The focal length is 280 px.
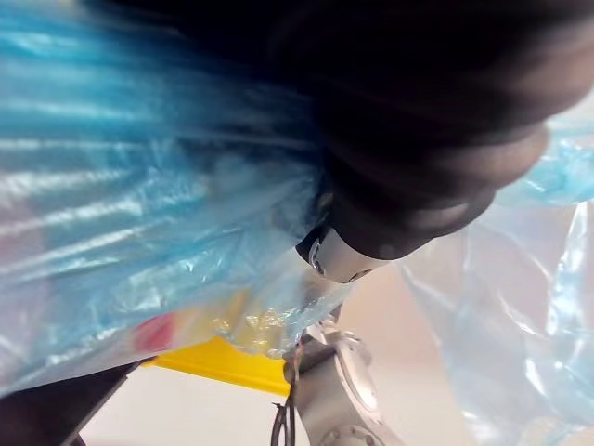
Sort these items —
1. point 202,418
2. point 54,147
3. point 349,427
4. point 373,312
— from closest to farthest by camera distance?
point 54,147 < point 349,427 < point 373,312 < point 202,418

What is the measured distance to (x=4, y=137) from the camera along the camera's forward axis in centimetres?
6.3

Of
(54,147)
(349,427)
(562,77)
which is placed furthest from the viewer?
(349,427)

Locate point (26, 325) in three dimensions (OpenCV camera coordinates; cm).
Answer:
(-8.2, 2.8, 8.1)

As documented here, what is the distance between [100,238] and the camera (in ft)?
0.261

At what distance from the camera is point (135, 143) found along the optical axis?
7.5 cm

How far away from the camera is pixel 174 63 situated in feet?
0.238

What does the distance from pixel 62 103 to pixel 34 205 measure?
0.026 meters

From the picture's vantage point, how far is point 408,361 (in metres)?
0.402

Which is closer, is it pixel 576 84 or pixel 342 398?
pixel 576 84

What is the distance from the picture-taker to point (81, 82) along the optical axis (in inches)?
2.64

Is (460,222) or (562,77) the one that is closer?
(562,77)

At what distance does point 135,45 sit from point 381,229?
8.2cm

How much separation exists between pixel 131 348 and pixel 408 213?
0.120m

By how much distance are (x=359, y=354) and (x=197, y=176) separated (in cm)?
28.0

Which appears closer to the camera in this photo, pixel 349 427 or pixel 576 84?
pixel 576 84

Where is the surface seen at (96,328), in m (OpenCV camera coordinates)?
(-0.067, 0.031, 0.091)

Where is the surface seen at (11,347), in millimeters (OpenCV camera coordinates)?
(-88, 35, 83)

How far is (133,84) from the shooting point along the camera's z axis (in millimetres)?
71

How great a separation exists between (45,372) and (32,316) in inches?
0.80

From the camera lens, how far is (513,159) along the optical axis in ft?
0.207

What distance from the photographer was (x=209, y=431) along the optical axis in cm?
57.9
